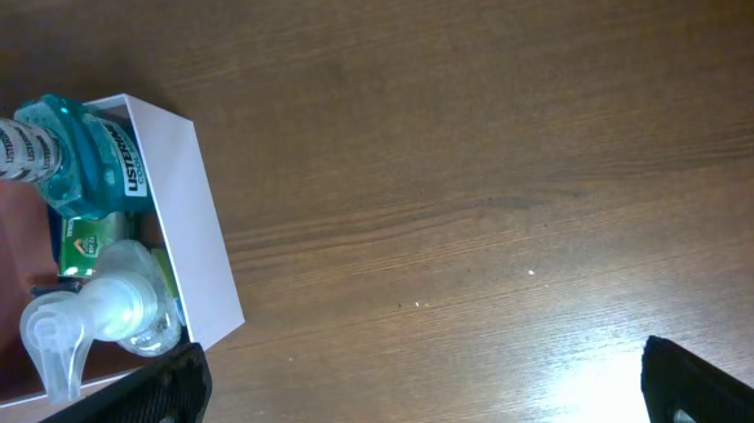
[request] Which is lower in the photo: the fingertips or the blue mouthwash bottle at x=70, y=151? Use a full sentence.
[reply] The fingertips are lower in the photo.
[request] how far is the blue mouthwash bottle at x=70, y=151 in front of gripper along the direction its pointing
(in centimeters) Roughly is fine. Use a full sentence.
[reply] The approach-axis offset between the TCP and the blue mouthwash bottle at x=70, y=151 is 16 centimeters.
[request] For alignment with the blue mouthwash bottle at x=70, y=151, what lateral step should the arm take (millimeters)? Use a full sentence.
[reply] Laterally, the blue mouthwash bottle at x=70, y=151 lies away from the gripper tips by 201 millimeters left.
